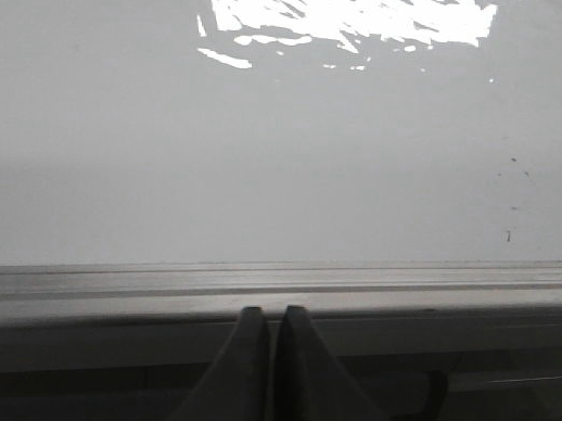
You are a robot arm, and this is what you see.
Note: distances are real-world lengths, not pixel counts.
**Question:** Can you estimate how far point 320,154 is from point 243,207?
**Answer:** 3.4 cm

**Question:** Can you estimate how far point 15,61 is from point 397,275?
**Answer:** 14.9 cm

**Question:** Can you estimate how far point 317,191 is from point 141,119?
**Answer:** 6.6 cm

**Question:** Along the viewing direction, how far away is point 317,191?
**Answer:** 19.1 cm

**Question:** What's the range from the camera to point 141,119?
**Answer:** 18.1 cm

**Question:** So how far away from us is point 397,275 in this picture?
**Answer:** 19.4 cm

